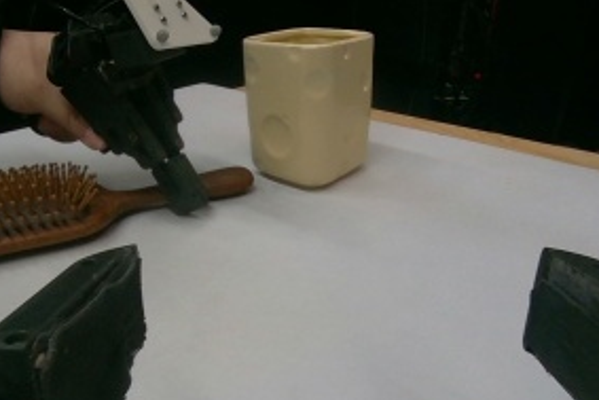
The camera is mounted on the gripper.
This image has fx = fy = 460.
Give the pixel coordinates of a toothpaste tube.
I'd need a view that shows the toothpaste tube, and this one doesn't.
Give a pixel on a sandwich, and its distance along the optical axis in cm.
No sandwich in view, so I can't say.
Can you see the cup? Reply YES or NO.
YES.
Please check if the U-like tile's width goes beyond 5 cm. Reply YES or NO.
I can't find the U-like tile in this picture.
